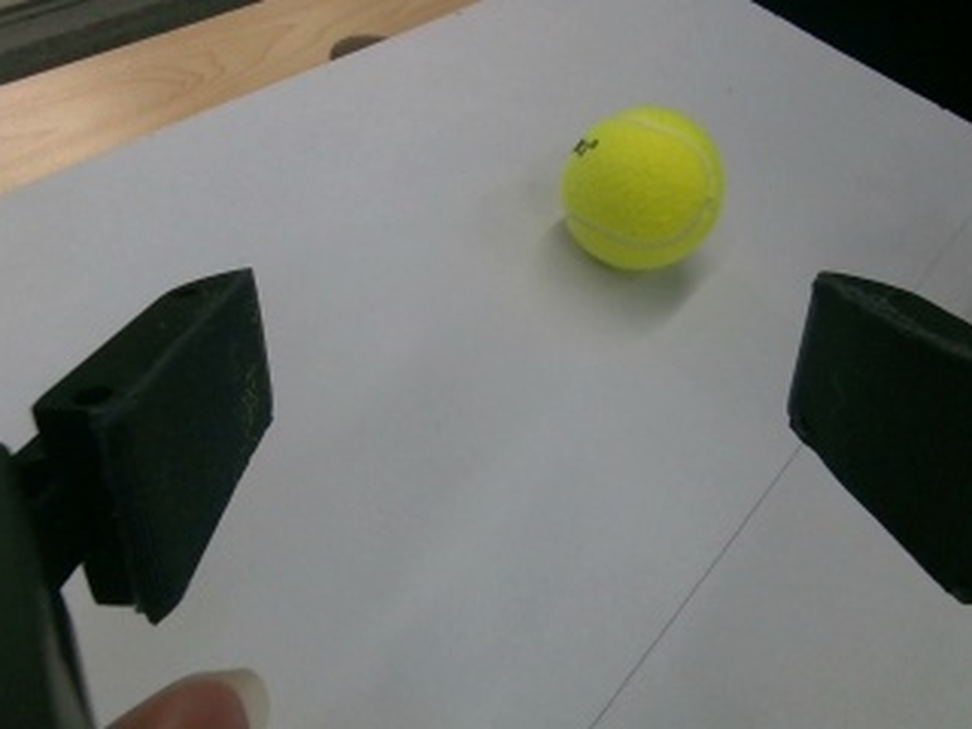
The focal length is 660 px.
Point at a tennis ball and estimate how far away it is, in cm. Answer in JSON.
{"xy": [642, 183], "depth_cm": 25.0}
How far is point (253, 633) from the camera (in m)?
0.190
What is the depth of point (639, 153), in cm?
25.0
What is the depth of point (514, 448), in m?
0.237
